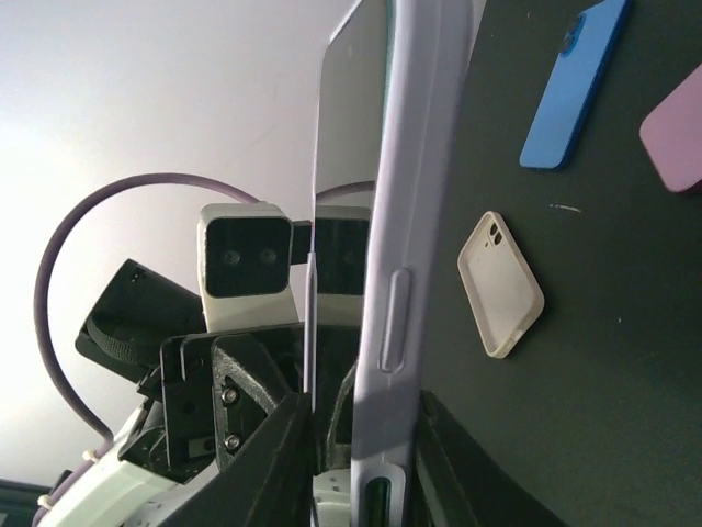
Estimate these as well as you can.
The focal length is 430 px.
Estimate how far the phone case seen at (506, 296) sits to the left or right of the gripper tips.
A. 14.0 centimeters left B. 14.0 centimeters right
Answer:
B. 14.0 centimeters right
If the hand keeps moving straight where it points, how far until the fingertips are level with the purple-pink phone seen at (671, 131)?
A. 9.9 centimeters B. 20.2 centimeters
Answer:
B. 20.2 centimeters
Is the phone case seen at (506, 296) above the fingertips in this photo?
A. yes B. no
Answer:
A. yes
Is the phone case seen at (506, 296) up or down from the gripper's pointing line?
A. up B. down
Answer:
B. down
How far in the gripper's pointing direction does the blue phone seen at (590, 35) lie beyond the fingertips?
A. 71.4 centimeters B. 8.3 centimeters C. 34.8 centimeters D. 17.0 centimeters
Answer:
C. 34.8 centimeters
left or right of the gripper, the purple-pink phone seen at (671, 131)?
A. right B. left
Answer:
A. right
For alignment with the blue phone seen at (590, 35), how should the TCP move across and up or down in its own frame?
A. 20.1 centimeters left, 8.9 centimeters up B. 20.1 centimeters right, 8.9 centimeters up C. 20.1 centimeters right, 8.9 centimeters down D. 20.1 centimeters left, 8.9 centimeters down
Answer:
B. 20.1 centimeters right, 8.9 centimeters up
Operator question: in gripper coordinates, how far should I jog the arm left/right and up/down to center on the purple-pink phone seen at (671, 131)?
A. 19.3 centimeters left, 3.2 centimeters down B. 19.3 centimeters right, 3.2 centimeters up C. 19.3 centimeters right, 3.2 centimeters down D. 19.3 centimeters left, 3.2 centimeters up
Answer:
B. 19.3 centimeters right, 3.2 centimeters up
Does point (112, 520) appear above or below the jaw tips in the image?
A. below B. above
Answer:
A. below
